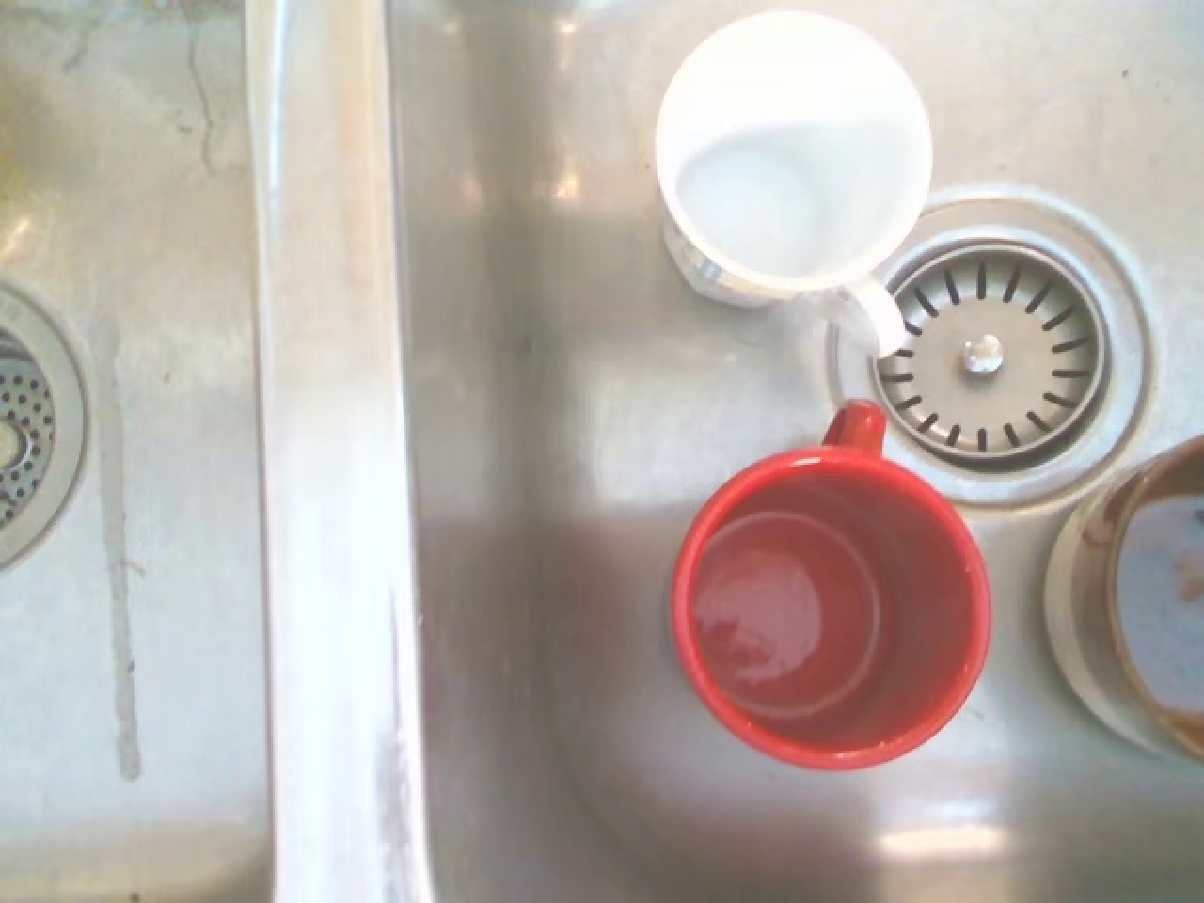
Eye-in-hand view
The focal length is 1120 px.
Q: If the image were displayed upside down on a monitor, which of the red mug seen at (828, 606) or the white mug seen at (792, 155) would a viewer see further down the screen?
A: the white mug
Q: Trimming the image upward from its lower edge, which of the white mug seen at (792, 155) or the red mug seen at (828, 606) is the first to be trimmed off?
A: the red mug
